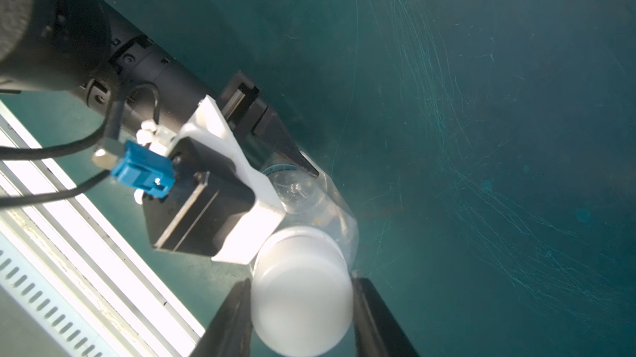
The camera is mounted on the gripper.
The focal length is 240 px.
Give me the depth of the white cap. Answer in a sentence. Answer: The white cap sits about 85 millimetres away.
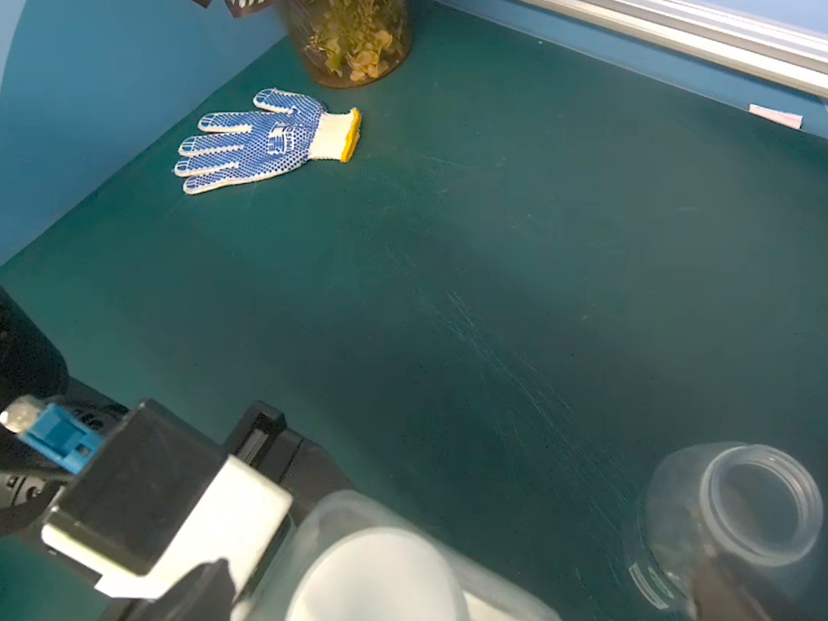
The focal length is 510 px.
Give me the depth of the round bottle @ (745, 515). Answer in a sentence. Answer: The round bottle @ (745, 515) sits about 195 millimetres away.
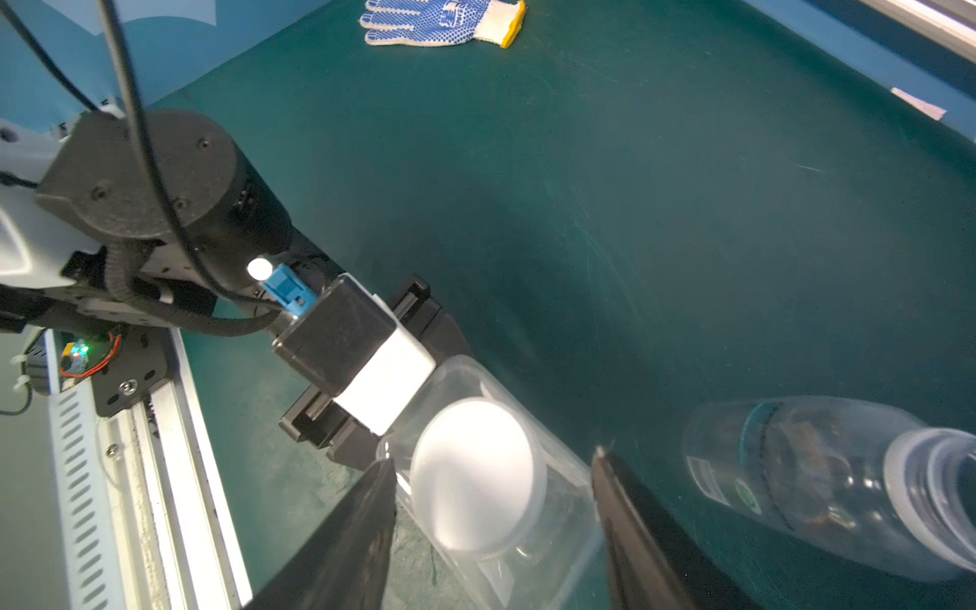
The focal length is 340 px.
Give me the depth of the round bottle. Answer in a sentence. Answer: The round bottle sits about 143 millimetres away.
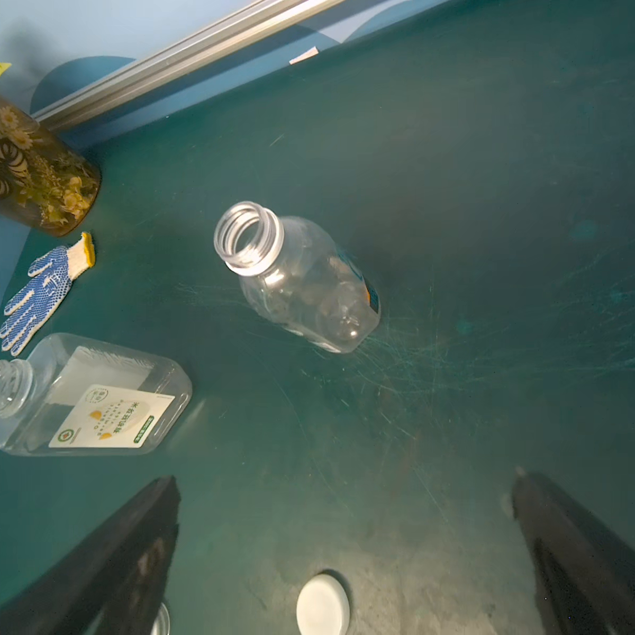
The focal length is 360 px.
Give me the depth of the rectangular bottle @ (79, 395). Answer in a sentence. Answer: The rectangular bottle @ (79, 395) sits about 298 millimetres away.
